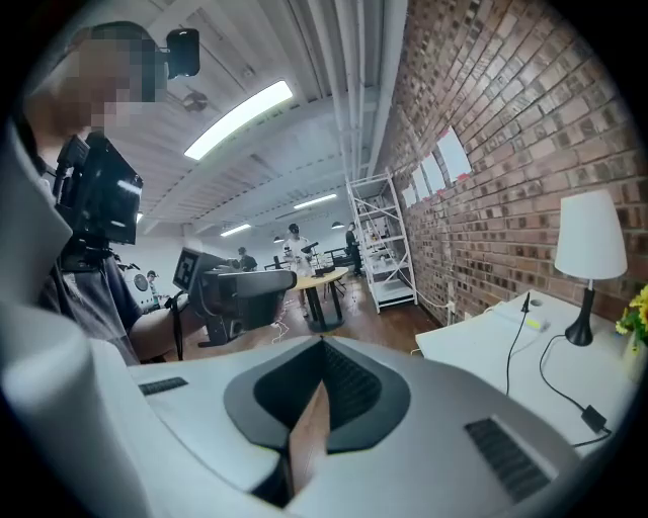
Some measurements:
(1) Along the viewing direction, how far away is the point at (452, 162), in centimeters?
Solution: Its depth is about 68.7 cm.
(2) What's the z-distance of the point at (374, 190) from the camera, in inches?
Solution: Somewhere near 92.3 in.
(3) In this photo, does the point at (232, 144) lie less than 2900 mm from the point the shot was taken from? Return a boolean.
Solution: true
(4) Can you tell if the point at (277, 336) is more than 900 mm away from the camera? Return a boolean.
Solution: true
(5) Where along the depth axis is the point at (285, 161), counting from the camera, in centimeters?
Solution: 262.7 cm or so.
